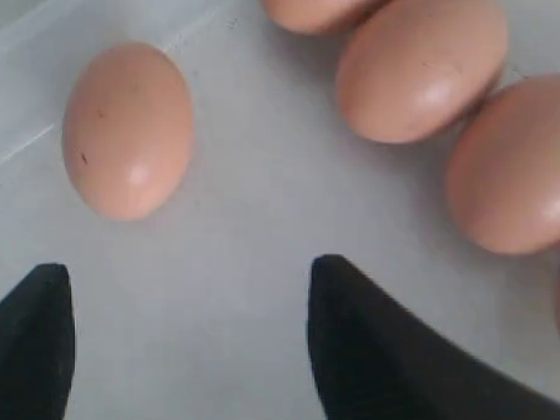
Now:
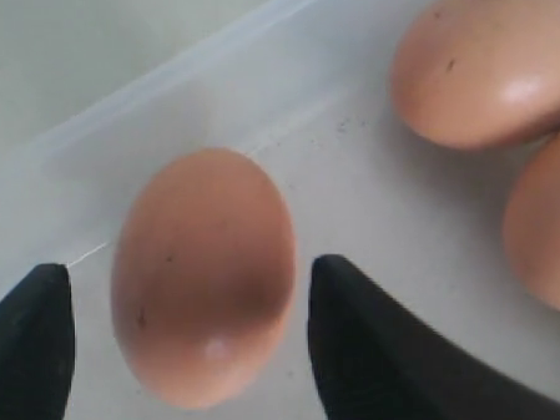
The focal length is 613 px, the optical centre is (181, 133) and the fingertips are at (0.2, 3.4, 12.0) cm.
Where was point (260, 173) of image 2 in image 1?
[167, 61]
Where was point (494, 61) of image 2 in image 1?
out of view
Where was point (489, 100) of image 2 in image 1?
out of view
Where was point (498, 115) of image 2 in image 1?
[327, 6]
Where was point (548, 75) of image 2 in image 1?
out of view
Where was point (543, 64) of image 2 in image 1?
out of view
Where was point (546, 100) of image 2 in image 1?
out of view
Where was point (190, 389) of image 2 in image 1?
[121, 203]
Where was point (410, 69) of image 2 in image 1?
out of view
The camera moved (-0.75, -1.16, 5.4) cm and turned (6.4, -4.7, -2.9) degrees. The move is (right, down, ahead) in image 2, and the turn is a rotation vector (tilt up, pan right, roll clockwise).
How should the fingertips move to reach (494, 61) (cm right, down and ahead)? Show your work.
Match in image 1: out of view, so can't triangulate
Depth by eye: about 13.6 cm
Right of the camera = (x - centre x) * depth / focal length = (494 - 181) * 13.6 / 613 = 6.9 cm
Down from the camera = (y - centre y) * depth / focal length = (61 - 133) * 13.6 / 613 = -1.6 cm
From the fingertips = (right, down, depth) - fingertips = (6.9, -1.6, 13.6) - (0.2, 3.4, 12.0) = (6.7, -5.0, 1.6) cm
Between the fingers? no
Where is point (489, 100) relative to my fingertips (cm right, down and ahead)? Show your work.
Match in image 1: out of view, so can't triangulate
Depth by eye: about 13.3 cm
Right of the camera = (x - centre x) * depth / focal length = (489 - 181) * 13.3 / 613 = 6.7 cm
Down from the camera = (y - centre y) * depth / focal length = (100 - 133) * 13.3 / 613 = -0.7 cm
From the fingertips = (right, down, depth) - fingertips = (6.7, -0.7, 13.3) - (0.2, 3.4, 12.0) = (6.5, -4.1, 1.3) cm
Between the fingers? no
